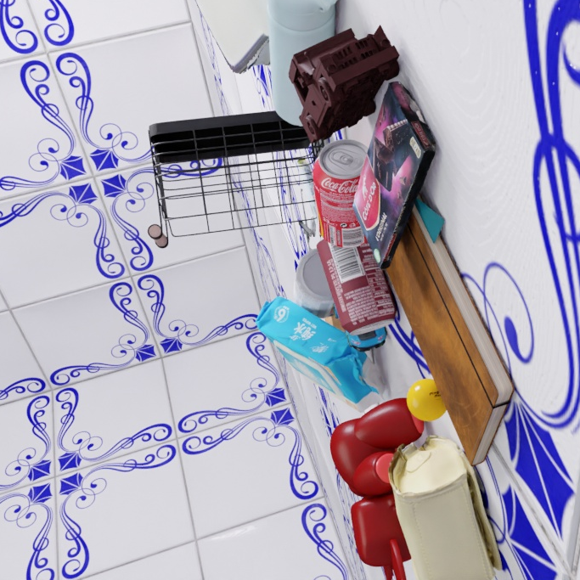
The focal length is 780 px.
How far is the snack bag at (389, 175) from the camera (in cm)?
63.8
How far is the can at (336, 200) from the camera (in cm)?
78.1
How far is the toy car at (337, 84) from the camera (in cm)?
66.1
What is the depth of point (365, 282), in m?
0.829
